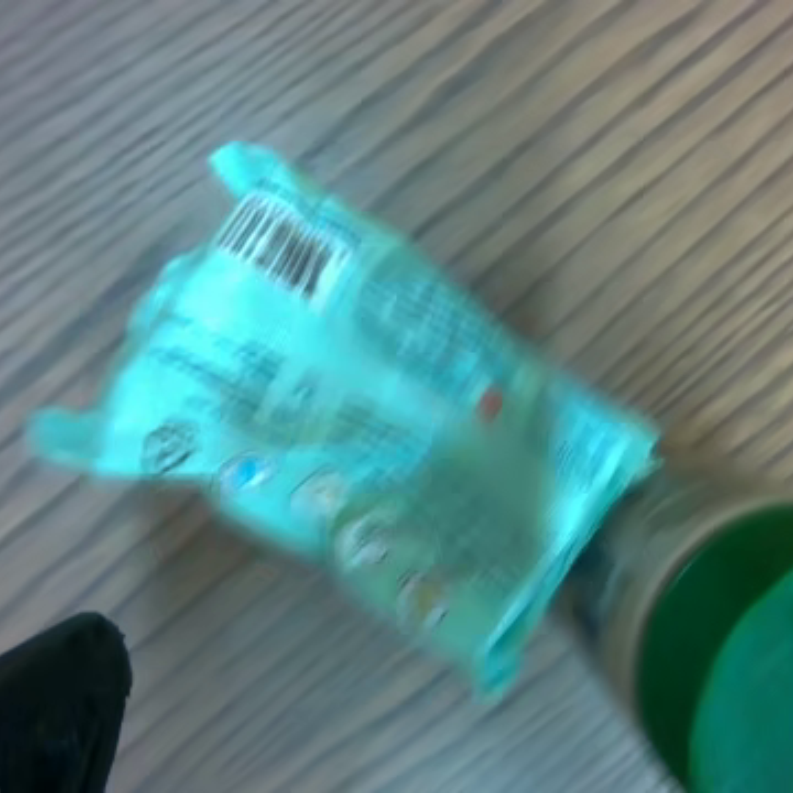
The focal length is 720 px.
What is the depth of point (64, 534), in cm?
17.0
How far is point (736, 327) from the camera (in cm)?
19.9
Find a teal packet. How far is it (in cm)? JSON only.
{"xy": [322, 393], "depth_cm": 15.3}
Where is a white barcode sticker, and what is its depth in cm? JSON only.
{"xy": [289, 245], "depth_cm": 15.0}
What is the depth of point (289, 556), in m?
0.181
